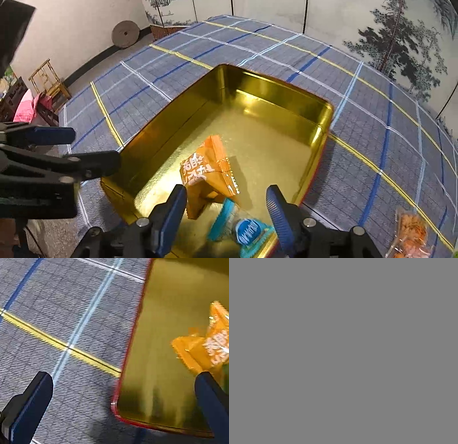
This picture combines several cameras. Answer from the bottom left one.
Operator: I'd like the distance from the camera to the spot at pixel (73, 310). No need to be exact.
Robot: around 22 centimetres
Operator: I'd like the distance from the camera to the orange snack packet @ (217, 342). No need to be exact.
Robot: around 16 centimetres
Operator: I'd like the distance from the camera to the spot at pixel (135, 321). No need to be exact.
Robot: around 17 centimetres
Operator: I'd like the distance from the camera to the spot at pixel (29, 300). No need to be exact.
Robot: around 23 centimetres
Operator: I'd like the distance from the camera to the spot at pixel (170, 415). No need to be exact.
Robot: around 19 centimetres
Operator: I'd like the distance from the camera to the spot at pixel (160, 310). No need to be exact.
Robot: around 22 centimetres
